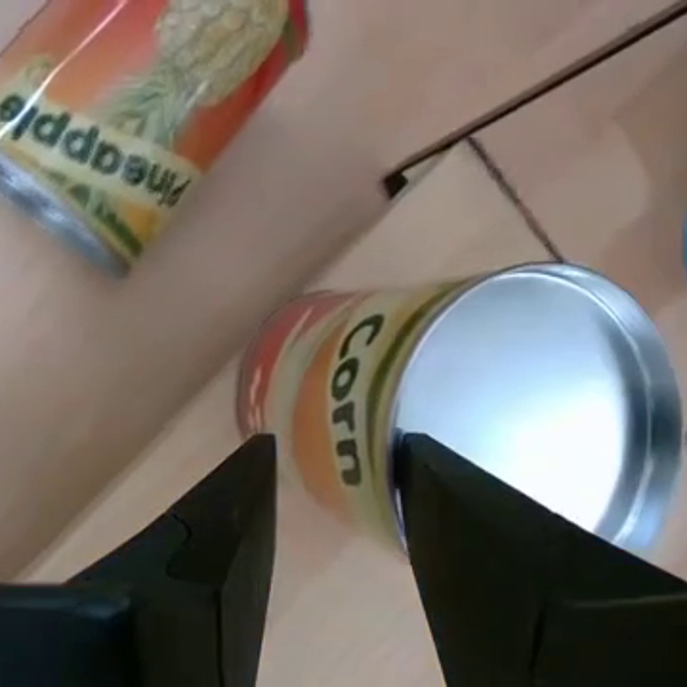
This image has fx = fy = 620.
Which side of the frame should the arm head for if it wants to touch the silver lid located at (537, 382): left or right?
right
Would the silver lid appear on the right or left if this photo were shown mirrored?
left
